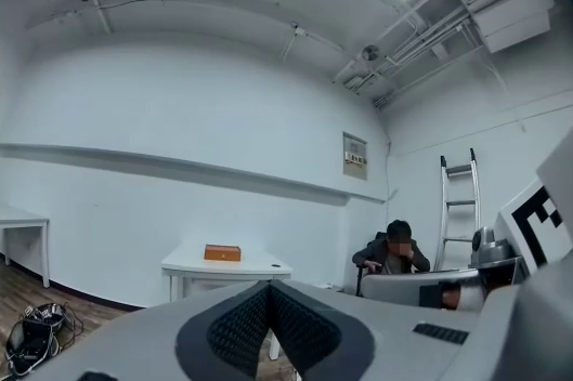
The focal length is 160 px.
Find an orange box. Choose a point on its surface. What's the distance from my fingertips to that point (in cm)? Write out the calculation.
Where the fingertips would meet: at (278, 276), depth: about 11.0 cm
Orange box: at (222, 253), depth: about 109.7 cm
Ahead = object depth - fingertip depth = 109.7 - 11.0 = 98.7 cm
Right of the fingertips: about -32.5 cm
Down from the fingertips: about 31.6 cm
Total distance = sqrt(ahead^2 + right^2 + down^2) = sqrt(98.7^2 + (-32.5)^2 + 31.6^2) = 108.6 cm
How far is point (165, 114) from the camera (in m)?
1.288
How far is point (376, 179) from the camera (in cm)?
205.4
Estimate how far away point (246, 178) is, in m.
1.656
